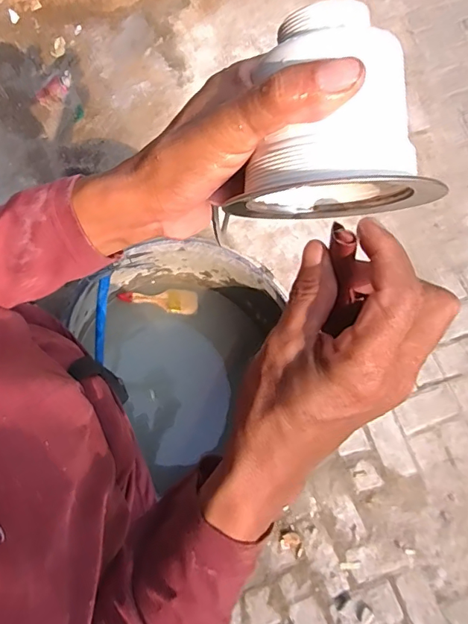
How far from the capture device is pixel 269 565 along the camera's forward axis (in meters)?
1.44

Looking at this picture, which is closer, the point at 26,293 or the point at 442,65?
the point at 26,293

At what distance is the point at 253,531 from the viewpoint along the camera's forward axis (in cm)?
29.4

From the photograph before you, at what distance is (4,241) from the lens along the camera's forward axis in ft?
0.90

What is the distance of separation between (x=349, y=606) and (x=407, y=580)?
19.1 centimetres

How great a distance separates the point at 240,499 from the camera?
11.15 inches

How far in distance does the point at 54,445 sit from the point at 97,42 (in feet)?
6.28

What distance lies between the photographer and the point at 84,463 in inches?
14.25

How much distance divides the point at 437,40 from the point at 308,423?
7.423 ft

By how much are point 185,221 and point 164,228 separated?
13 millimetres

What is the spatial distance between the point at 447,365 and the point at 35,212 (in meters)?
1.69

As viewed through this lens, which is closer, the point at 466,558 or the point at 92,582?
the point at 92,582

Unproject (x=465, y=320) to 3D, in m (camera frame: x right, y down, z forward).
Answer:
(0.726, 0.003, 1.789)

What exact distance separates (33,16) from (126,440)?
6.609ft

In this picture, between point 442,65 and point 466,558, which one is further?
point 442,65

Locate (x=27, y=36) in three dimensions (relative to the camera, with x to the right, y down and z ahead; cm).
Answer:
(-88.7, -118.6, 169.7)

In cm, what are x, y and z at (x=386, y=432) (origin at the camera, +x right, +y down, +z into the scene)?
(43.5, 36.0, 165.3)

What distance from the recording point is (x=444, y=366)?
68.85 inches

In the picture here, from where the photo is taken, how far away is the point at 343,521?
1.54 meters

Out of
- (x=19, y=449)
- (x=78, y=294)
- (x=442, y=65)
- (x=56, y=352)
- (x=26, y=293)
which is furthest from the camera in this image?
(x=442, y=65)

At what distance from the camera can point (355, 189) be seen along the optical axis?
0.959ft

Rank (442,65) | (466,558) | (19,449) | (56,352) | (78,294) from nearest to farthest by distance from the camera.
(19,449) → (56,352) → (78,294) → (466,558) → (442,65)

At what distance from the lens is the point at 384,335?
24.5cm
